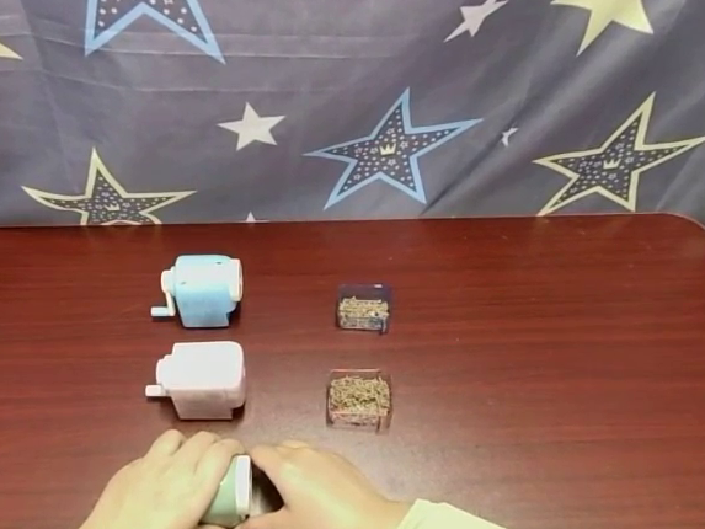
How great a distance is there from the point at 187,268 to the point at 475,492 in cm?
35.5

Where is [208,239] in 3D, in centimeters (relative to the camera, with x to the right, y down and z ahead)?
(-18.6, -3.5, 75.7)

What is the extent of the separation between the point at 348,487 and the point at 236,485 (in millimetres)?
86

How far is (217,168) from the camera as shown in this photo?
0.651 metres

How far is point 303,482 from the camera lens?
0.432 meters

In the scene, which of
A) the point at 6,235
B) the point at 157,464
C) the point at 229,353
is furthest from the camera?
the point at 6,235

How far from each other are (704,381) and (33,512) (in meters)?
0.655

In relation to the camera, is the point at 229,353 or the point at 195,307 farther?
the point at 195,307

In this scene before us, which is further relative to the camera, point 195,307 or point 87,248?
point 87,248

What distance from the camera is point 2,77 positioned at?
55.4cm

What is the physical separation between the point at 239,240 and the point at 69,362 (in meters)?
0.263

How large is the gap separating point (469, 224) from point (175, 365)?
0.452 meters

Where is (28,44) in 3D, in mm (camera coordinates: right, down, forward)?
(-302, -227, 532)

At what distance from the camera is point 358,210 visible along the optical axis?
2.554 ft

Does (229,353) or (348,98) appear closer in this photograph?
(229,353)

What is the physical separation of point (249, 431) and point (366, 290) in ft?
0.712

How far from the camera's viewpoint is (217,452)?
440 millimetres

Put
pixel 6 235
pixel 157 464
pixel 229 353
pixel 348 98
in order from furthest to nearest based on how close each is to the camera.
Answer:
pixel 6 235 > pixel 348 98 > pixel 229 353 > pixel 157 464

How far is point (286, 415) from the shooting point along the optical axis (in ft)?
1.899

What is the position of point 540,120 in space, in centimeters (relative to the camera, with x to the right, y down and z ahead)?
(19.5, -16.7, 65.5)

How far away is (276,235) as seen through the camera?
762 mm

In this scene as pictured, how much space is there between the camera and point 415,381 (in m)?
0.617

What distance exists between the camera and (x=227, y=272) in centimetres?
59.3
